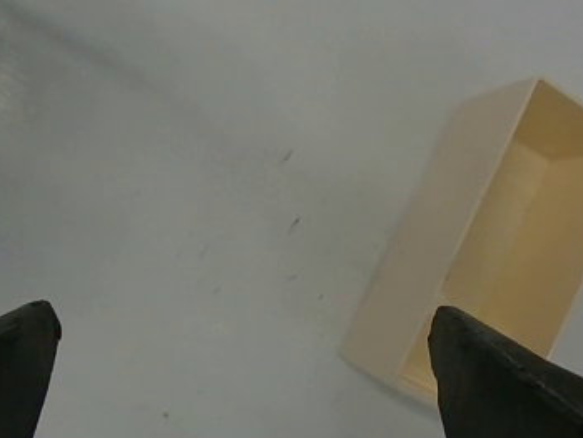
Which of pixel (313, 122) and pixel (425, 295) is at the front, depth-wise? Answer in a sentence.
Of pixel (313, 122) and pixel (425, 295), the one in front from the camera's view is pixel (425, 295).
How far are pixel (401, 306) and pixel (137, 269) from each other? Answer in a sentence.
A straight line from pixel (401, 306) to pixel (137, 269) would be 13.6 centimetres long.
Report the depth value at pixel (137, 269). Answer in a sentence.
The camera sees pixel (137, 269) at a depth of 33.7 centimetres.
